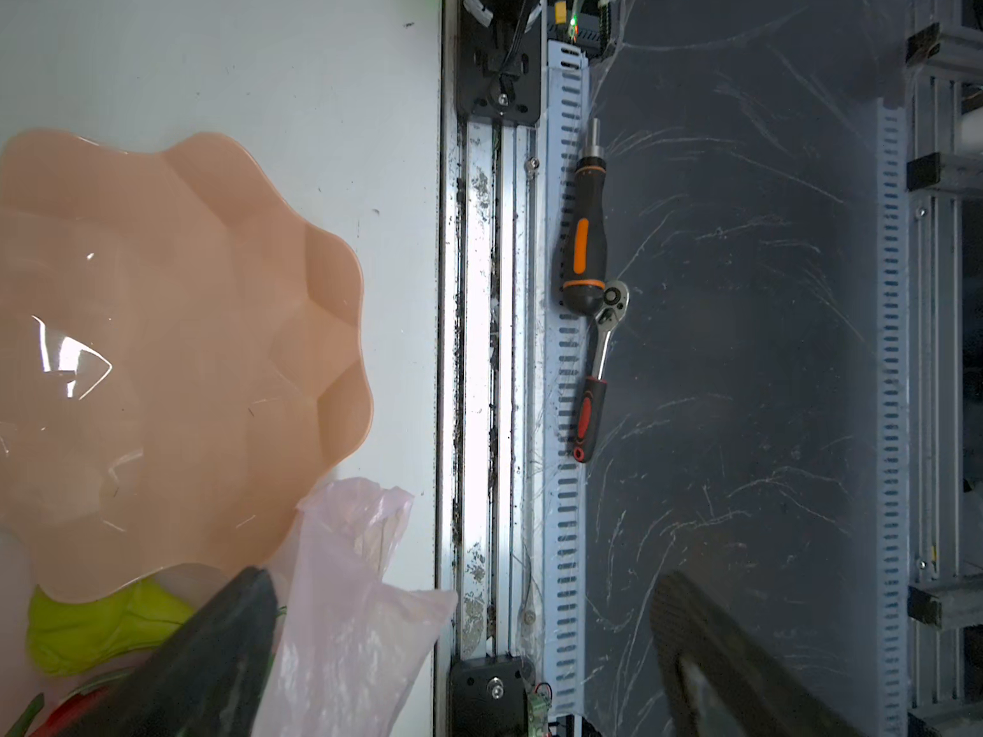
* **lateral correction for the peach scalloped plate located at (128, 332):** Left
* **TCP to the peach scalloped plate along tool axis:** 8.1 inches
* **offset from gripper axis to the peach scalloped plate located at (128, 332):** Left 8.8 inches, down 1.1 inches
